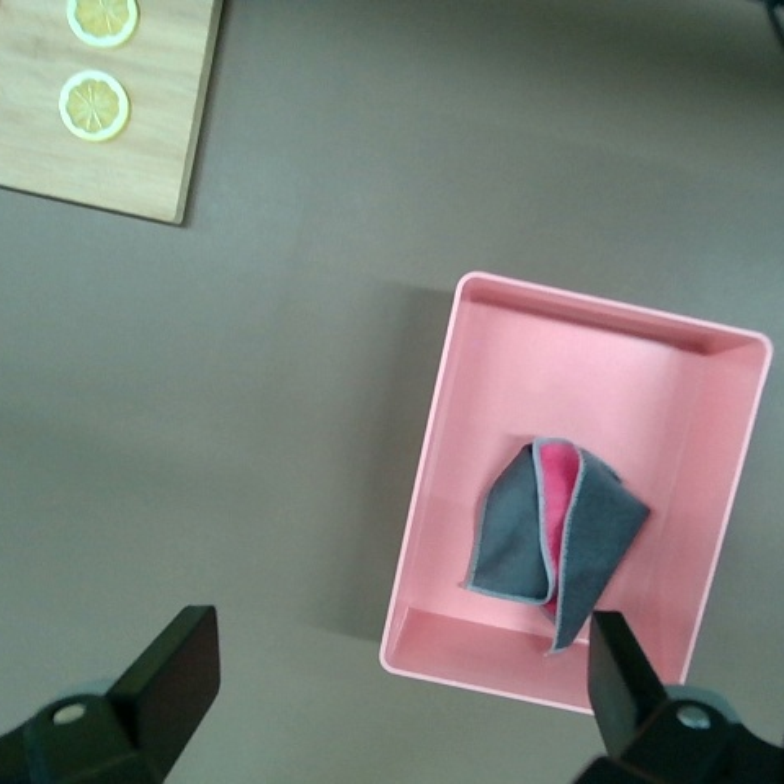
1. How broad is the small soft cloth? (in m) Digits only.
0.132
2. Depth to the small soft cloth, please. (in m) Digits only.
0.558
3. Camera distance of the pink fabric? (in m) Digits only.
0.559
4. how far the pink fabric at pixel <557, 456> from the small soft cloth at pixel <562, 521>
(in m) Digits only.
0.058
